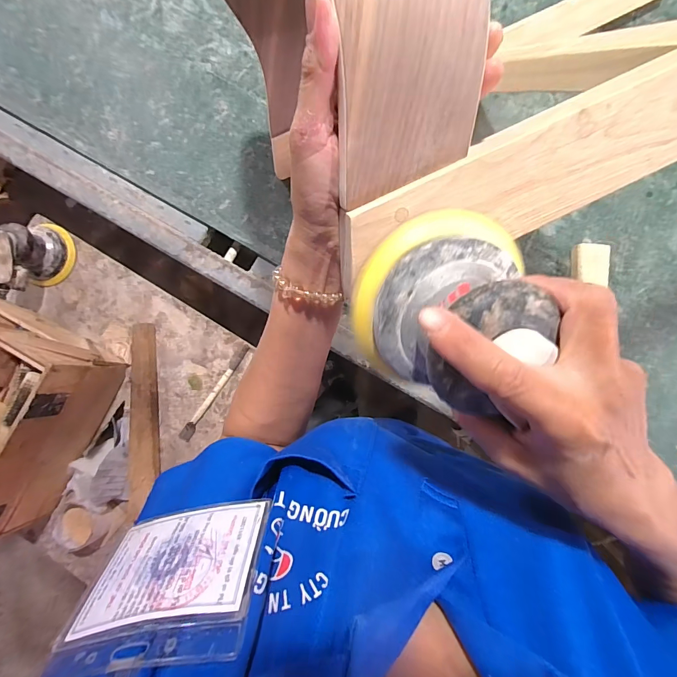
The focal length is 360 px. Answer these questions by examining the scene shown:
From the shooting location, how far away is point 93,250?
0.702 metres

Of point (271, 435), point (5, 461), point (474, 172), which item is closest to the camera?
point (474, 172)

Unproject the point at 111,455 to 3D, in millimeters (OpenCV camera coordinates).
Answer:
(-383, 198, 609)

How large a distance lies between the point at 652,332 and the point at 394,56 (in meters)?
0.609

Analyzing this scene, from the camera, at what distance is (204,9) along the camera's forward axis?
695 millimetres

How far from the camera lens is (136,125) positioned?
684 mm

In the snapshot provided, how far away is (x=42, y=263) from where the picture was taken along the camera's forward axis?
0.674 metres

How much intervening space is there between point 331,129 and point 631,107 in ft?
0.579

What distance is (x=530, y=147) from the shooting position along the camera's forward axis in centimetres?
21.0

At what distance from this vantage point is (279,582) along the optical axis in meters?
0.181

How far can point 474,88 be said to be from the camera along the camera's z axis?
0.197 m

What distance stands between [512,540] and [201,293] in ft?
4.227

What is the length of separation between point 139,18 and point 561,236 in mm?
870

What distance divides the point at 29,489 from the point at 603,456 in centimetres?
75.8

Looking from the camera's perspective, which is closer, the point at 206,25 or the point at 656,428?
the point at 656,428

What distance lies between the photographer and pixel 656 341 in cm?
55.2

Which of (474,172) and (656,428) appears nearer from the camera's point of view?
(474,172)

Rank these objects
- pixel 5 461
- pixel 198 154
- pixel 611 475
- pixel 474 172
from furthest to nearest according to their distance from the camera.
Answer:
1. pixel 198 154
2. pixel 5 461
3. pixel 474 172
4. pixel 611 475

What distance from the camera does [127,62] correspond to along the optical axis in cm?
70.0

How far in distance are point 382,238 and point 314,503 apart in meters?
0.168

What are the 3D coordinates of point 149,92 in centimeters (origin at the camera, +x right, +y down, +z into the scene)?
(-35.0, -45.4, 68.8)

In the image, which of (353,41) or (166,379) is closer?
(353,41)

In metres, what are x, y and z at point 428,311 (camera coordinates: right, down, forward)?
(0.041, -0.012, 0.160)
